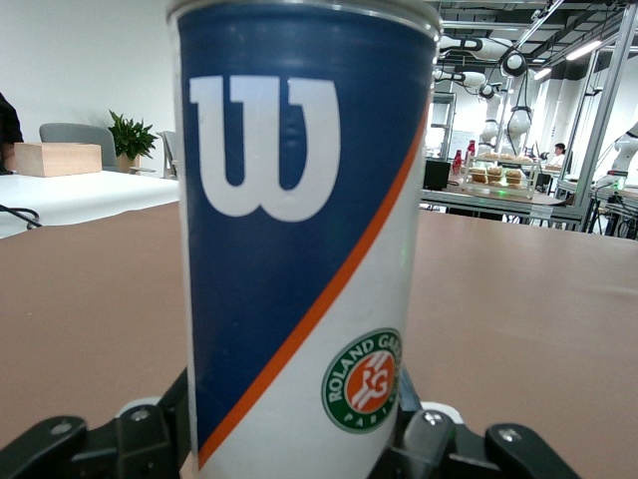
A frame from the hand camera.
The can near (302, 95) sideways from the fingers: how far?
0.3 inches right.
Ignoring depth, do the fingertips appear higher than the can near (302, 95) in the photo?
No.
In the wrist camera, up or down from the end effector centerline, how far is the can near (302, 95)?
3.8 inches up.
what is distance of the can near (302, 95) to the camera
2.7 inches.
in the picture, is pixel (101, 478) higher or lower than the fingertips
Lower.
